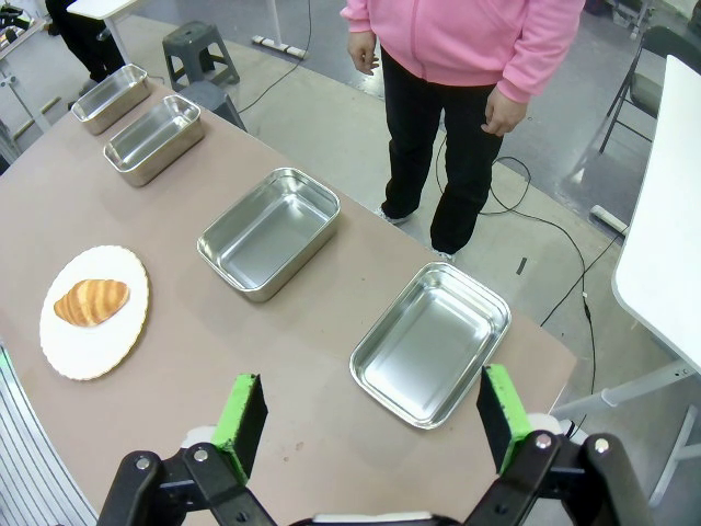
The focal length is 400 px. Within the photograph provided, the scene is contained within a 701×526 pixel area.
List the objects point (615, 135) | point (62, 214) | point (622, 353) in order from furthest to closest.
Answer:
1. point (615, 135)
2. point (622, 353)
3. point (62, 214)

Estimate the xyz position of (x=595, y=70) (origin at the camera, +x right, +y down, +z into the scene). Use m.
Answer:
(1.789, -1.471, 2.227)

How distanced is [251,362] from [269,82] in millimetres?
2141

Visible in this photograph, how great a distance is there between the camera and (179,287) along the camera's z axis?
53.7 cm

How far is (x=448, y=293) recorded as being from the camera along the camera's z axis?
1.646ft

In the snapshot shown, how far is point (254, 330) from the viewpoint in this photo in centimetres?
50.5

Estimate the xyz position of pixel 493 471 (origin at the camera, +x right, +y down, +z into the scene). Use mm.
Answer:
(170, 239, 409)

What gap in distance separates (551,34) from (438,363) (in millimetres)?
600

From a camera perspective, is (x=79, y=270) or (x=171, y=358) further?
(x=79, y=270)

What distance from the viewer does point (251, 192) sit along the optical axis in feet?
1.782

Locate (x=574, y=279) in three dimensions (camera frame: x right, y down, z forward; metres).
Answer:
(0.951, 0.036, 1.494)

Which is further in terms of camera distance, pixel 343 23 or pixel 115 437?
pixel 343 23

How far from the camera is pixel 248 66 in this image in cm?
227.9

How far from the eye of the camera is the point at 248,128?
2.003 meters

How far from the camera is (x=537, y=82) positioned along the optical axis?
2.160ft

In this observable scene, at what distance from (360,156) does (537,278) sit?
0.995 metres

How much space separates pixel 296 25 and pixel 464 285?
2.781 meters

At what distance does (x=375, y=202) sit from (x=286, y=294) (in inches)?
49.53

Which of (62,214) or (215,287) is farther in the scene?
(62,214)

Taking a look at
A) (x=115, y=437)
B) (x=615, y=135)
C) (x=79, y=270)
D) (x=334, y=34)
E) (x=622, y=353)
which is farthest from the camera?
(x=334, y=34)

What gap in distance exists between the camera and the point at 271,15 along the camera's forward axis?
8.016 ft

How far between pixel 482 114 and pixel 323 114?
1.317 meters

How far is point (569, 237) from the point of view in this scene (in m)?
1.589
